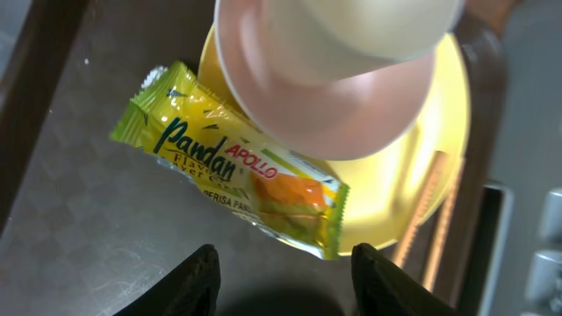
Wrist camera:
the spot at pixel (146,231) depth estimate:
16.0 centimeters.
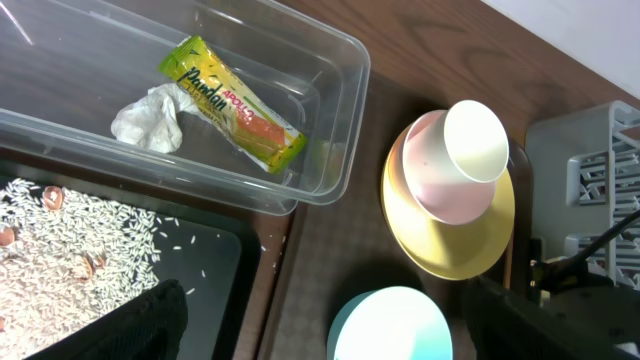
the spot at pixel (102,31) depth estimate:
28.0 centimeters.
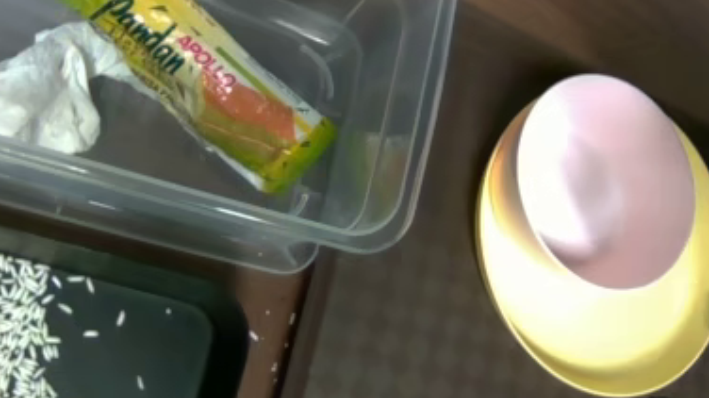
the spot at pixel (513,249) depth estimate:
35.5 centimeters.
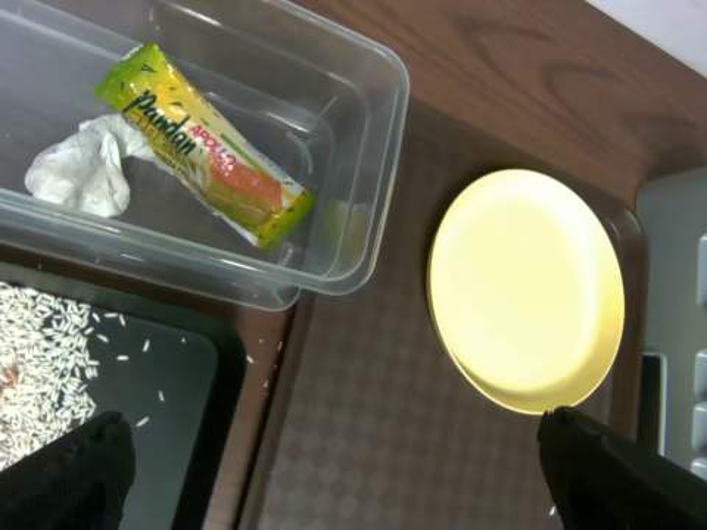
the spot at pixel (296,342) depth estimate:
31.0 centimeters.
